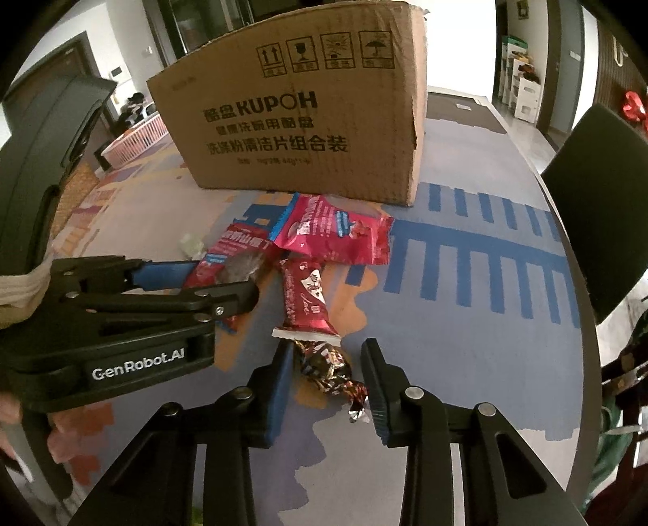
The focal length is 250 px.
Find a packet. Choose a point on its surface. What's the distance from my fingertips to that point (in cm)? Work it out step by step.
Where the fingertips would meet: pixel (329, 347), depth ≈ 12.9 cm
Packet: pixel (322, 227), depth ≈ 14.2 cm
Forward = object depth − fingertip depth = 14.2 − 12.9 = 1.3 cm
Right of the fingertips ≈ -0.4 cm
Down from the fingertips ≈ -6.6 cm
Distance = √(forward² + right² + down²) = √(1.3² + (-0.4)² + (-6.6)²) = 6.7 cm
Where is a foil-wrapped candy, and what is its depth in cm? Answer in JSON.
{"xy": [325, 366], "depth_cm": 10.5}
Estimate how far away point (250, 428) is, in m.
0.06
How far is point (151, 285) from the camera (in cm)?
13.2
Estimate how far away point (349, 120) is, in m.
0.13
